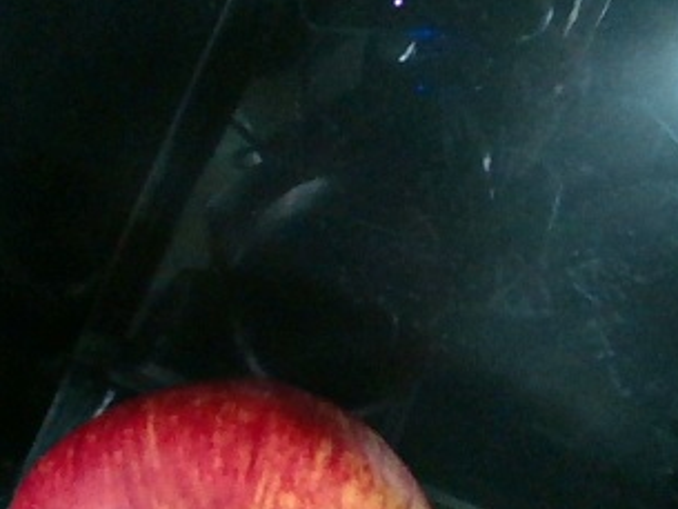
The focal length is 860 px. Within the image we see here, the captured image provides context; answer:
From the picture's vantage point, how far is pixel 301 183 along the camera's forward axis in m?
0.20

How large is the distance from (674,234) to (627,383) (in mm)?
38

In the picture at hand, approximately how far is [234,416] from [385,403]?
0.322 ft

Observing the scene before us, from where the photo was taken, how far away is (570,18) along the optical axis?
0.19 meters

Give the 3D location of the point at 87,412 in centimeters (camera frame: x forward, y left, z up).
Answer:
(22.7, 6.8, -4.2)

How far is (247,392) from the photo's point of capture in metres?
0.13

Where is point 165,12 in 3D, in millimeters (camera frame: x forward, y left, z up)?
(166, 34, 47)

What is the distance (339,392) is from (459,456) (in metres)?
0.04

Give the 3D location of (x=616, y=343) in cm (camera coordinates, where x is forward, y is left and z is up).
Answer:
(20.7, -6.5, -2.1)

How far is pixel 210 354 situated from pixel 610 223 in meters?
0.10

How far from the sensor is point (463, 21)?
0.19 metres

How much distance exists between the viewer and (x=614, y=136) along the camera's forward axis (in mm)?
193

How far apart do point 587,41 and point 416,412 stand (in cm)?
9.6

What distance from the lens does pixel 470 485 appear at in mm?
221

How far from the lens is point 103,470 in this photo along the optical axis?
0.12 meters

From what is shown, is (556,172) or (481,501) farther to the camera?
(481,501)

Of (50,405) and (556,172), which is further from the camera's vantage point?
(50,405)

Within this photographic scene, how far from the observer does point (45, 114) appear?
0.14 m

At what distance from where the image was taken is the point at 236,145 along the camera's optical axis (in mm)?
203

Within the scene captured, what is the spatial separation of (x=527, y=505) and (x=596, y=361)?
0.140ft

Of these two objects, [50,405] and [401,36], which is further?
[50,405]
